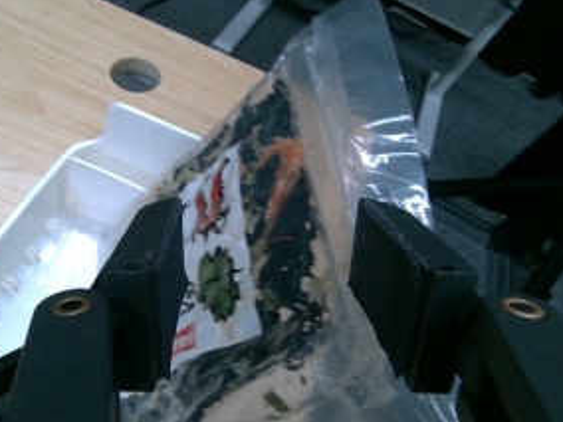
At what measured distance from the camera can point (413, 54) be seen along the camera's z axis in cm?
175.8

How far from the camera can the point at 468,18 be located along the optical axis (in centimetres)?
146.2

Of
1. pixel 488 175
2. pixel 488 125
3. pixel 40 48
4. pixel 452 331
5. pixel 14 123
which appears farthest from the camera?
pixel 488 125

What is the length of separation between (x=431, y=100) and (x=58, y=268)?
151.0cm

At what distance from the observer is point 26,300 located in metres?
0.273

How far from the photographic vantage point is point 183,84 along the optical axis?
43.0 cm

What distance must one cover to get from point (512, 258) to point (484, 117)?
0.610 m

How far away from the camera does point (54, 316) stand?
0.063m

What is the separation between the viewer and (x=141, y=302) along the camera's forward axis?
0.072 meters

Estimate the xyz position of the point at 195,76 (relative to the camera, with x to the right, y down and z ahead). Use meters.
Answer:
(-0.090, -0.140, 0.441)

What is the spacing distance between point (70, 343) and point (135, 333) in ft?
0.052

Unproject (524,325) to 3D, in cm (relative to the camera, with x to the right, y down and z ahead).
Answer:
(3.6, 1.7, 6.8)

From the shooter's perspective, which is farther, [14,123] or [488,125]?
[488,125]

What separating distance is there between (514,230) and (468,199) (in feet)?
0.495

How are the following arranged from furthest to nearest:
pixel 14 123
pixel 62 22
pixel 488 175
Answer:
pixel 488 175
pixel 62 22
pixel 14 123

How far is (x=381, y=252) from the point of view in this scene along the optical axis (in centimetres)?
9.2

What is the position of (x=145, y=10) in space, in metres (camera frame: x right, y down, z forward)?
(-0.455, -0.670, 1.403)

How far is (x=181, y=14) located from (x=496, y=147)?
1196 mm

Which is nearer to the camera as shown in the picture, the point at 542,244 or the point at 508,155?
the point at 542,244

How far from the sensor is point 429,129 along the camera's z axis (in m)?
1.481

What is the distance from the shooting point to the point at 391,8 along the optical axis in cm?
185.8

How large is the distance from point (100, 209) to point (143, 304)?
10.19 inches

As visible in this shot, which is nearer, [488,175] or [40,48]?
[40,48]
